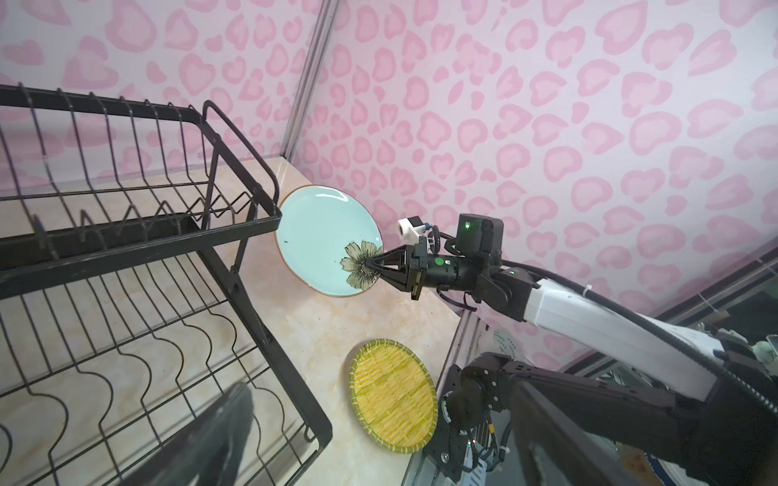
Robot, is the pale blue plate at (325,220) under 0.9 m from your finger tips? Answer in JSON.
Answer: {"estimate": true}
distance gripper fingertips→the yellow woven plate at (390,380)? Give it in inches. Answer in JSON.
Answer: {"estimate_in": 17.6}
